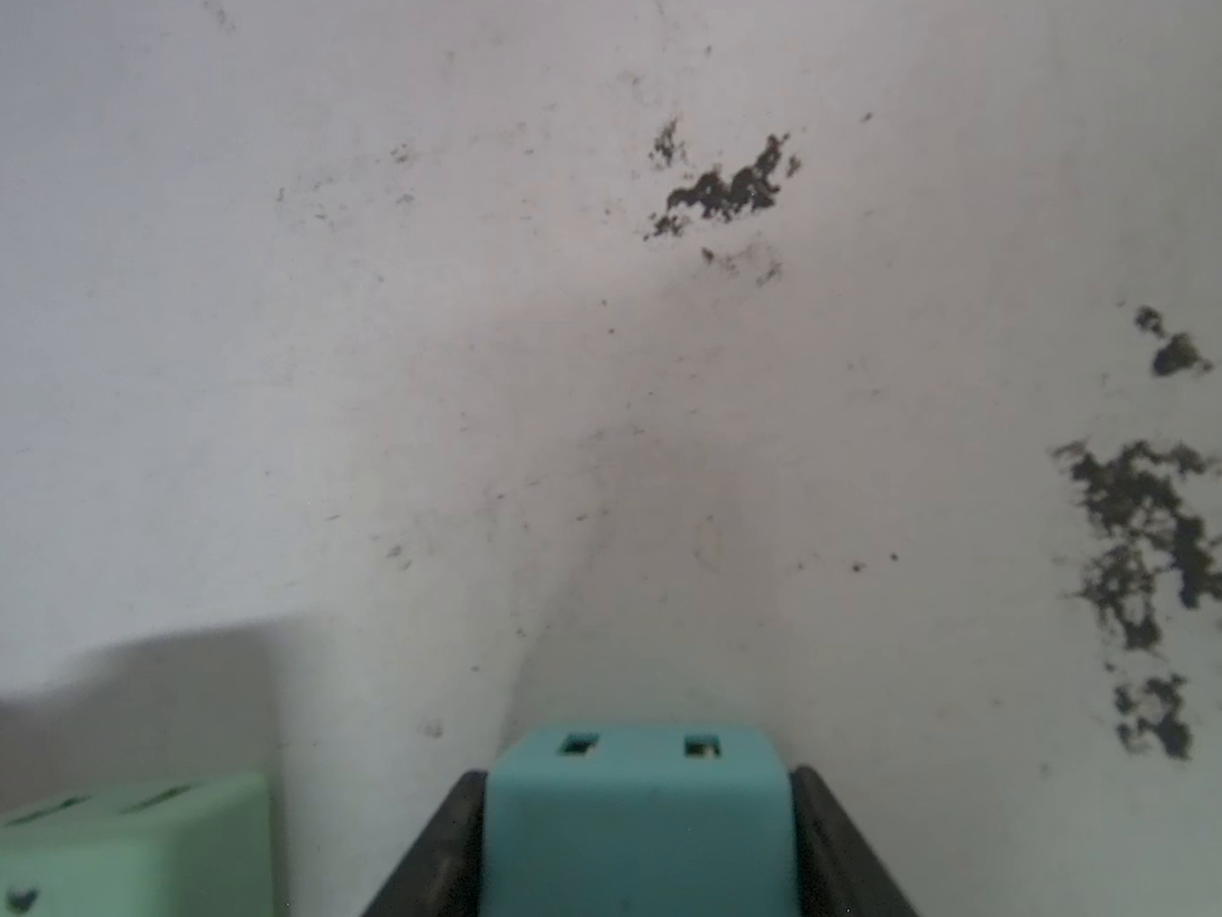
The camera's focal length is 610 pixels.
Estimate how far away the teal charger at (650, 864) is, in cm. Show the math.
Real size ≈ 3.9 cm
Opposite edges: (483, 864), (796, 864)
Apparent size = 796 - 483 = 313 px
Depth = focal length * real size / apparent size = 610 * 3.9 / 313 = 7.6 cm
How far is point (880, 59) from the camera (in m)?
0.114
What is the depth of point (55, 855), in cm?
8.2
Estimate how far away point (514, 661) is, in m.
0.105
